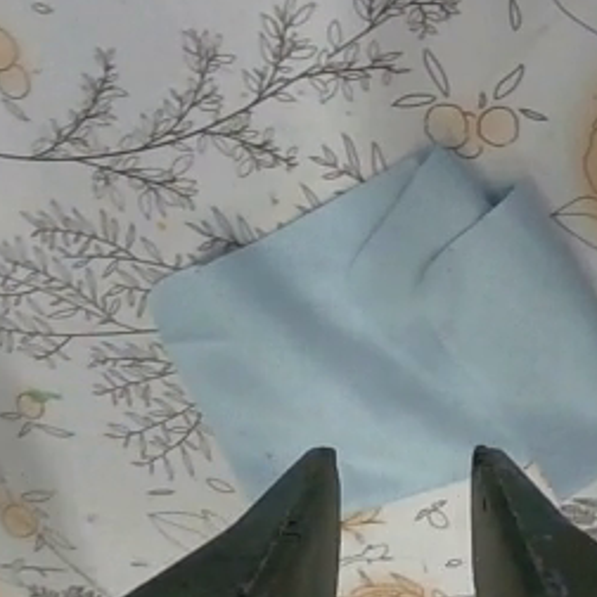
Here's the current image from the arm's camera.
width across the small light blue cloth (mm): 72
